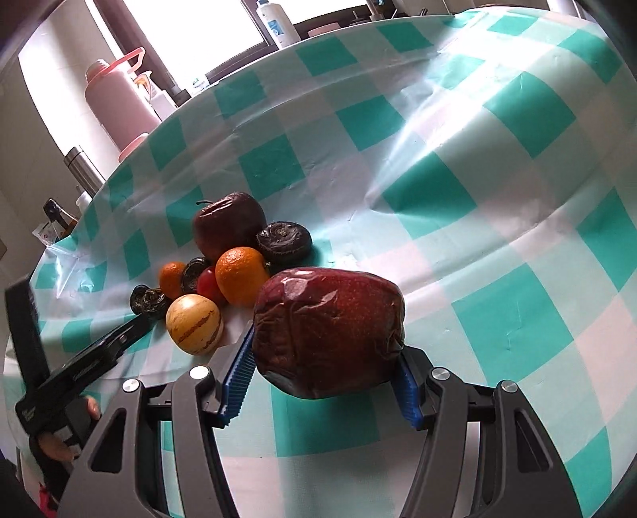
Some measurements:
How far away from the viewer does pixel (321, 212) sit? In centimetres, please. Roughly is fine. around 22 cm
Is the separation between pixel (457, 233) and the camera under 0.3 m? yes
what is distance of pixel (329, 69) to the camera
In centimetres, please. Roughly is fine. around 21 cm
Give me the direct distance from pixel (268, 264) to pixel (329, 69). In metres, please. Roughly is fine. around 0.23 m
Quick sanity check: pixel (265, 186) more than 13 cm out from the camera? yes
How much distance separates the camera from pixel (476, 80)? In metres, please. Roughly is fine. around 0.13 m
